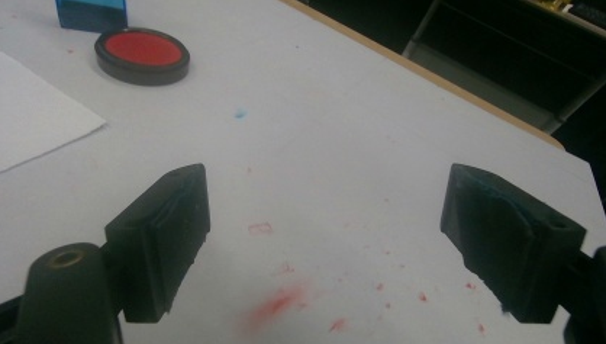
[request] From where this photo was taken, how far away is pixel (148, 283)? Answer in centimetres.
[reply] 6.5
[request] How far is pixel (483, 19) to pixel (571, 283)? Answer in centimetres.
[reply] 162.2
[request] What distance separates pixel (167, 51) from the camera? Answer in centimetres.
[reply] 25.7
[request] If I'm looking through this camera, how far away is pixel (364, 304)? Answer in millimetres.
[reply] 167
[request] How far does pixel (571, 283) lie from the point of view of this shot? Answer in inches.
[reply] 2.5
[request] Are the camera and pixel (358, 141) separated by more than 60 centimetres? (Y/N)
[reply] N.
